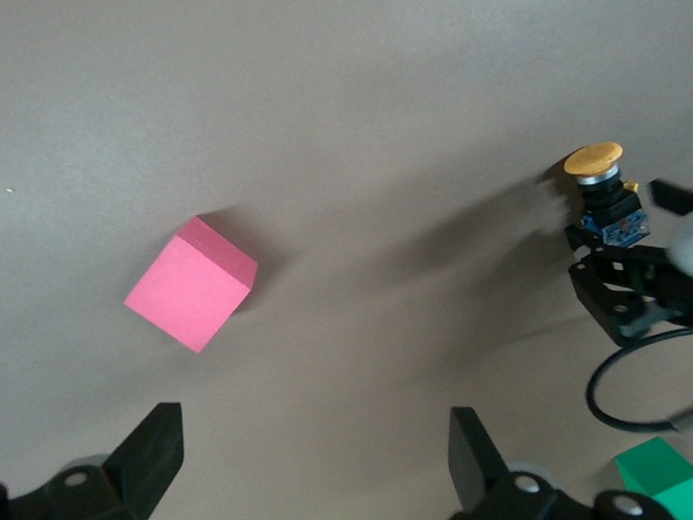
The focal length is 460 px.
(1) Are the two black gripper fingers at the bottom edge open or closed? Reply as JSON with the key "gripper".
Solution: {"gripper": "open"}
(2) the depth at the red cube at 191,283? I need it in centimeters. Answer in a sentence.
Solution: Judging by eye, the red cube at 191,283 is 29.3 centimeters from the camera.
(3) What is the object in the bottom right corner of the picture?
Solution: It is a green block, partly cut off by the edge of the picture.
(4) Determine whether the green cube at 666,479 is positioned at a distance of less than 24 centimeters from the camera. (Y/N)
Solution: N.
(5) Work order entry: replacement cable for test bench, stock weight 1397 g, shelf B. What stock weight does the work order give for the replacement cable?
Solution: 1397 g
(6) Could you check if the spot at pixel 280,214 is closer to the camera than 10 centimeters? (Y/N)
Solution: N.
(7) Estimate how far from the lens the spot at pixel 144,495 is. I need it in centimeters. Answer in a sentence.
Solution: Measured from the camera, the spot at pixel 144,495 is 12.2 centimeters away.
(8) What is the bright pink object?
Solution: It is a plain cube-shaped block.
